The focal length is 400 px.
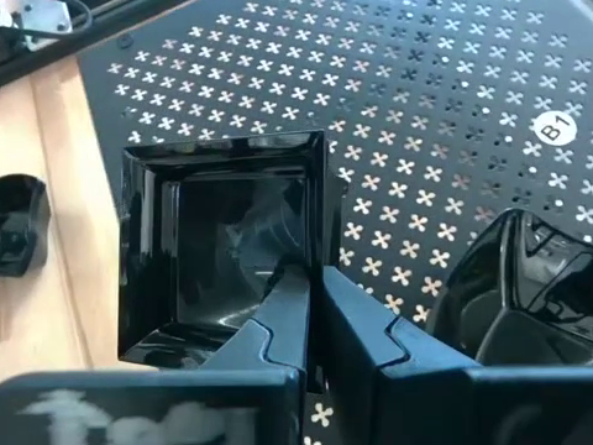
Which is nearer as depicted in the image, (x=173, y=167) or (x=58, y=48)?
(x=173, y=167)

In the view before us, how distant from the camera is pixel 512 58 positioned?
0.178 m

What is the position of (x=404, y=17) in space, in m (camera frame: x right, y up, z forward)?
(0.052, 0.099, 0.196)

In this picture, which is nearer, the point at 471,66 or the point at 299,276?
the point at 299,276

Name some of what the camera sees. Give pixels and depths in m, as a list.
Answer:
- square mini plate [222,241]: 0.136 m
- black perforated stand [446,136]: 0.169 m

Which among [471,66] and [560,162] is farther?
[471,66]

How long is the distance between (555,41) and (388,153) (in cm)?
9.1

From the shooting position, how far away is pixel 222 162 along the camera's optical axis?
0.125 m

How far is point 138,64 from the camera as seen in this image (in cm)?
20.9

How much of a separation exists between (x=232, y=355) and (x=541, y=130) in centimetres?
16.0

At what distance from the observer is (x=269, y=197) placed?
5.18 inches

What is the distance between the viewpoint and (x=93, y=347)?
12.35 inches

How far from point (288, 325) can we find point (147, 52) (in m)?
0.194

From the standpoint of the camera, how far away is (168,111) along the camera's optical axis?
19.5 cm

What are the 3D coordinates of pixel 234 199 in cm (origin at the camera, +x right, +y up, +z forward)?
(-2.1, 0.8, 13.5)

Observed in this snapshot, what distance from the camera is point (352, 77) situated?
0.614ft

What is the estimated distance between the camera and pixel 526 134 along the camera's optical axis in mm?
164

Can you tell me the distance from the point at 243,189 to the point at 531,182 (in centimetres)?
11.1
